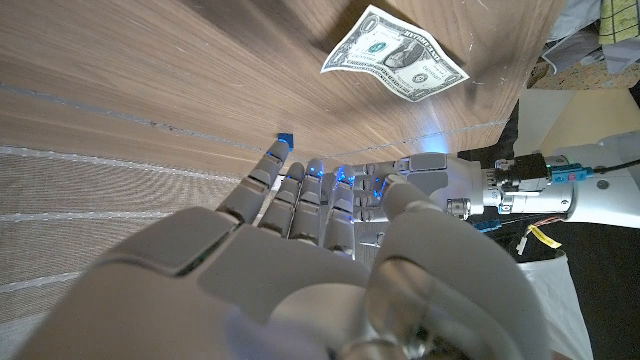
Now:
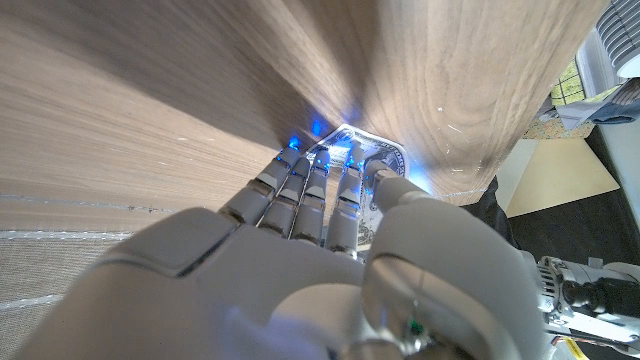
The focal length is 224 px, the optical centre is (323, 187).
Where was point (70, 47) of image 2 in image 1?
out of view
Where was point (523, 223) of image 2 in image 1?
hidden
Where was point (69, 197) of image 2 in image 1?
[96, 101]
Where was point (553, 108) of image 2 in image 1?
[599, 48]
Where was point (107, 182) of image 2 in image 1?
[129, 78]
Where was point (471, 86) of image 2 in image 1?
out of view
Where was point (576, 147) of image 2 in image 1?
[618, 98]
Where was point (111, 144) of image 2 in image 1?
[130, 12]
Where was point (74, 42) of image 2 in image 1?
out of view
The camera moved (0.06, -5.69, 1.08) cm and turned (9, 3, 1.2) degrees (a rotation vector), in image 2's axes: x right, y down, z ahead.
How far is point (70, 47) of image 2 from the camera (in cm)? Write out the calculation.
Match in image 1: out of view, so can't triangulate
Estimated depth ≈ 8.5 cm
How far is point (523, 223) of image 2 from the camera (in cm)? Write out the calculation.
Match in image 1: hidden, so can't triangulate
Estimated depth ≈ 152.6 cm
